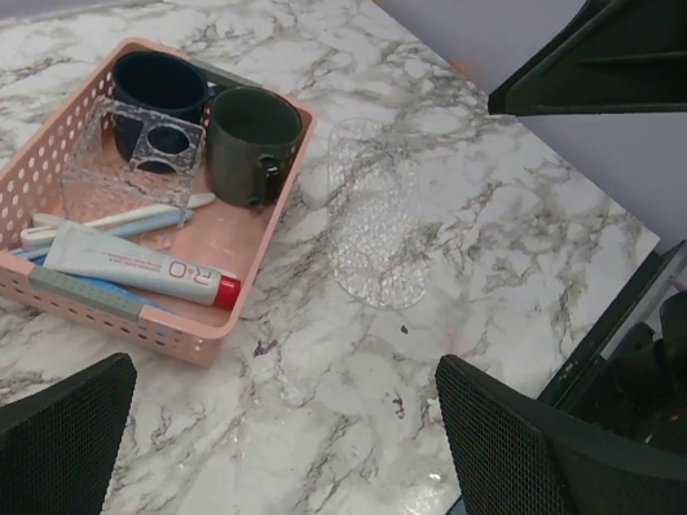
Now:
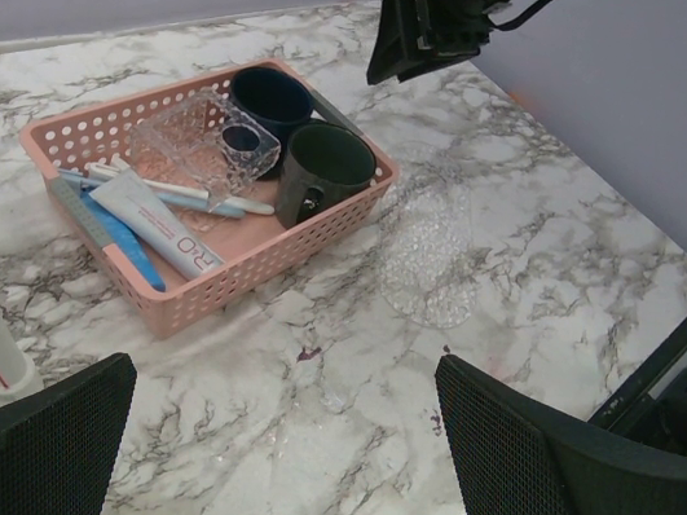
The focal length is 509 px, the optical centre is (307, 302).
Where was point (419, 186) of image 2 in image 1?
[366, 165]
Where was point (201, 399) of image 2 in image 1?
[156, 406]
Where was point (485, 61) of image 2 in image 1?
[425, 30]
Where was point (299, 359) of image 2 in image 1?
[255, 354]
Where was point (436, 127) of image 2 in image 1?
[379, 101]
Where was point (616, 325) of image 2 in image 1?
[567, 290]
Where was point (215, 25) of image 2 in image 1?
[141, 5]
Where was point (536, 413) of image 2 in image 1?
on the gripper
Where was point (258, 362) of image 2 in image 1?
[213, 362]
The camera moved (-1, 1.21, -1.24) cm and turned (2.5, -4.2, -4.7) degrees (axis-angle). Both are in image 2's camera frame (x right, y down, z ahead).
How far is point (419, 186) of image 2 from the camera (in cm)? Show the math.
Match in image 1: (366, 165)
Lens distortion: small
With the camera's turn undone = (366, 165) rotated by (-2.5, 4.2, 4.7) degrees = (414, 194)
Shift in y = 194 - 186 = 8 px, too small to triangulate
Estimated depth ≈ 64.1 cm
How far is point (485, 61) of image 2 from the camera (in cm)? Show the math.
Match in image 1: (425, 30)
Lens distortion: small
With the camera's turn undone = (425, 30) rotated by (-2.5, 4.2, 4.7) degrees = (483, 64)
Shift in y = 64 - 61 = 3 px, too small to triangulate
Estimated depth ≈ 86.2 cm
